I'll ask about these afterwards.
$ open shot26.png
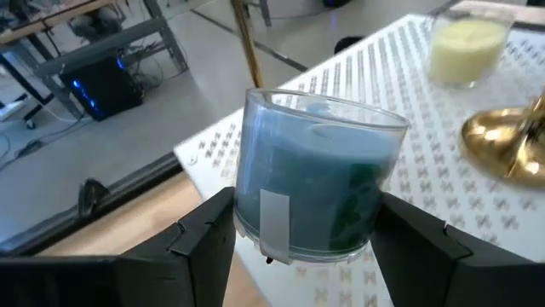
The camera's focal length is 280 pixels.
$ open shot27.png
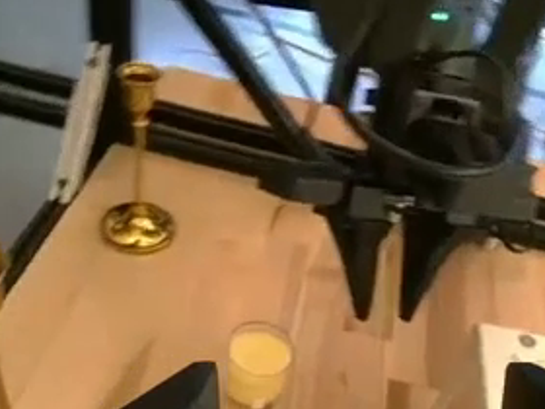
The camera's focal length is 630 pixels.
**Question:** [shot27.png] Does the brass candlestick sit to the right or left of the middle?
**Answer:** left

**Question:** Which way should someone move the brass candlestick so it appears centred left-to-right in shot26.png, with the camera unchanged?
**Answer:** left

